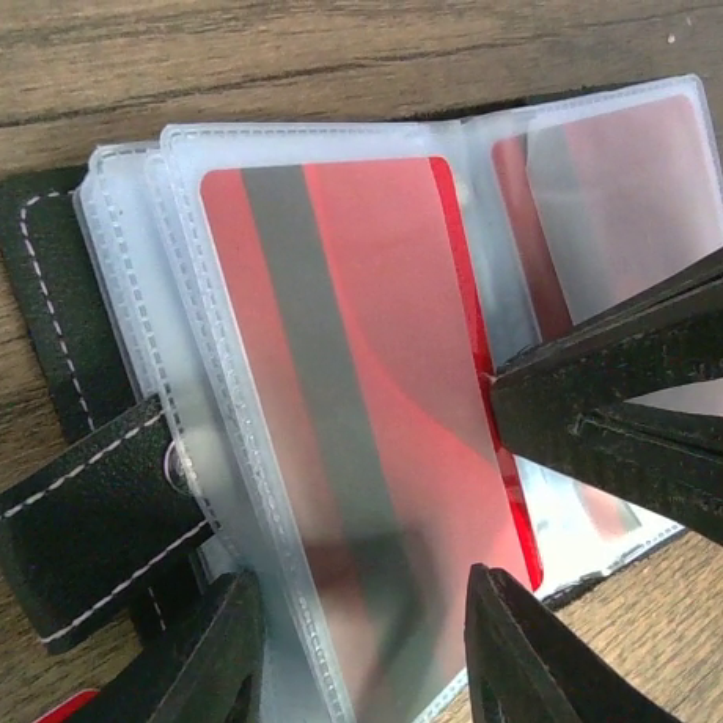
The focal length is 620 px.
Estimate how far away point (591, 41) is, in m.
0.141
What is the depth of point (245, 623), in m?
0.084
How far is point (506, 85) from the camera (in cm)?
13.0
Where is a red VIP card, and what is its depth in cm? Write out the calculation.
Position in the image: (343, 255)
Edges: (320, 163), (460, 668)
Apparent size = √((460 − 320)² + (668 − 163)²) = 524 px
Actual size ≈ 8.6 cm
Distance from the camera = focal length × actual size ÷ apparent size = 620 × 8.6 ÷ 524 = 10.2 cm
